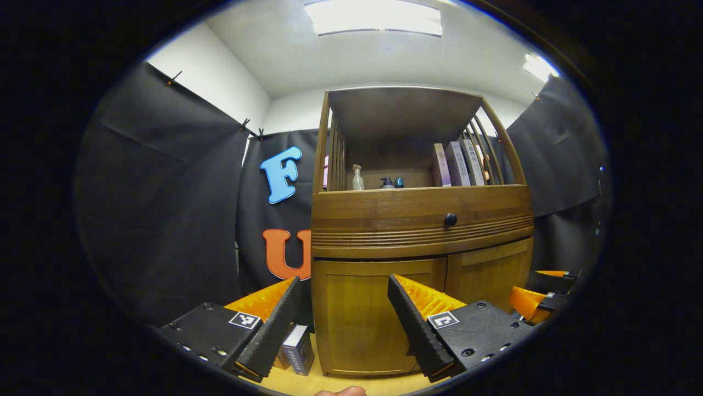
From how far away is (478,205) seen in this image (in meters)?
0.302

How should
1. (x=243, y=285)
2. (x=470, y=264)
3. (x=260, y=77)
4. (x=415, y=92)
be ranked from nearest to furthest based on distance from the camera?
1. (x=470, y=264)
2. (x=415, y=92)
3. (x=243, y=285)
4. (x=260, y=77)

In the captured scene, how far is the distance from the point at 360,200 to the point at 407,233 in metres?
0.111

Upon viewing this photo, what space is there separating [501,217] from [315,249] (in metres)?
0.411

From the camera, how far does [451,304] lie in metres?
0.078

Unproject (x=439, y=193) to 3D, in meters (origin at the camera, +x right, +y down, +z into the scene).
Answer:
(0.175, -0.014, 0.313)

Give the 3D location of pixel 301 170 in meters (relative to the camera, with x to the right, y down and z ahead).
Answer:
(-0.247, -0.164, 0.848)

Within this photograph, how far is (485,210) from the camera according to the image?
29.8cm

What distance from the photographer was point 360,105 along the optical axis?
1.814 ft

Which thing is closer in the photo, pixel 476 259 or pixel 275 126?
pixel 476 259

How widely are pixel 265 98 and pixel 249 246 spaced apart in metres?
1.741

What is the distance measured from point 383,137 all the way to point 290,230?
619 millimetres

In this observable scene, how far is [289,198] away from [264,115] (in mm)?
1328

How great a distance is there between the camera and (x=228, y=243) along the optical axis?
25.38 inches

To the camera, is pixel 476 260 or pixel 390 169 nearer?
pixel 476 260

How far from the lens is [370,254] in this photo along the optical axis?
298 mm

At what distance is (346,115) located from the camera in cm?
59.7

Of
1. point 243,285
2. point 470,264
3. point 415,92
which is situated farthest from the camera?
point 243,285

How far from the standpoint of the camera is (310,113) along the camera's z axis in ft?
4.658

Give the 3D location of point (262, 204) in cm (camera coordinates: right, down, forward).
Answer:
(-42.8, 2.9, 78.5)

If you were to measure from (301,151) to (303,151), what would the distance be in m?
0.012

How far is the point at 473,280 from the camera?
27.0cm

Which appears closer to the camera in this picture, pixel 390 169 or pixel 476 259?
pixel 476 259
